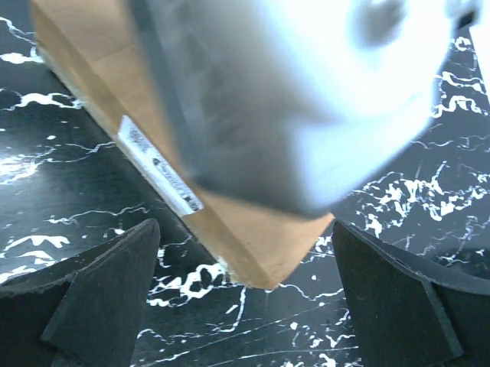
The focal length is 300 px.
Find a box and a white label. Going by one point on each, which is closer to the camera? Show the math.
Box: at (87, 43), depth ~ 17.7 cm
White label: at (181, 199), depth ~ 21.5 cm
Compare the depths: 17.7 < 21.5
Closer to the camera: box
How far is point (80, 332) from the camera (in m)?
0.079
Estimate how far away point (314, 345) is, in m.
0.283
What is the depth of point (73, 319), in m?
0.076
